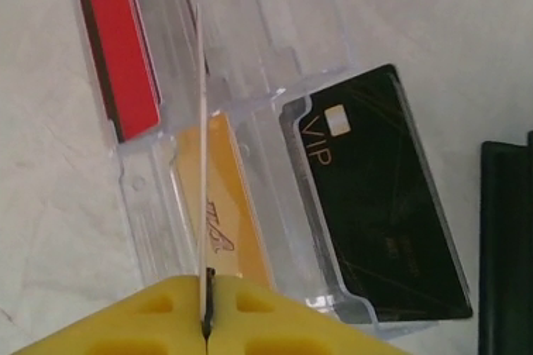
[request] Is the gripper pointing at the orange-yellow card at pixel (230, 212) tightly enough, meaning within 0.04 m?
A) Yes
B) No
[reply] B)
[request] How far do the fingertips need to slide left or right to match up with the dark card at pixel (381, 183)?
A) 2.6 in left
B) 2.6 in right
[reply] B)
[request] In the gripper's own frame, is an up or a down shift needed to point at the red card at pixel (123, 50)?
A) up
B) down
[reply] B)
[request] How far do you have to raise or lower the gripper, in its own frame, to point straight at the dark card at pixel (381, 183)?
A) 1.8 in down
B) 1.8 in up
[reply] A)
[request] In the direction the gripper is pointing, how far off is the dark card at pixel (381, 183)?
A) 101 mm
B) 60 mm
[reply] A)
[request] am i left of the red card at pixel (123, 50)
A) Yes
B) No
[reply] B)
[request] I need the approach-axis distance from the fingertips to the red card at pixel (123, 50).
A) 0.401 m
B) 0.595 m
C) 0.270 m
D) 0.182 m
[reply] D)
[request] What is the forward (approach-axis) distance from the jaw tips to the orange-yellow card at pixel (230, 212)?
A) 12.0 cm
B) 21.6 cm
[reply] A)
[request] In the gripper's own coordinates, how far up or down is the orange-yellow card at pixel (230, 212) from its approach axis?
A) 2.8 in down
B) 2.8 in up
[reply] A)
